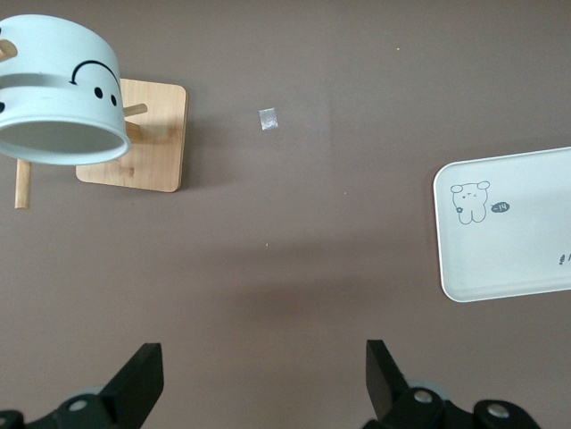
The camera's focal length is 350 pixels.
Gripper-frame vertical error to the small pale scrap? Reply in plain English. Should be 7.1 inches up.
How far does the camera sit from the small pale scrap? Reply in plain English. Roughly 20.7 inches.
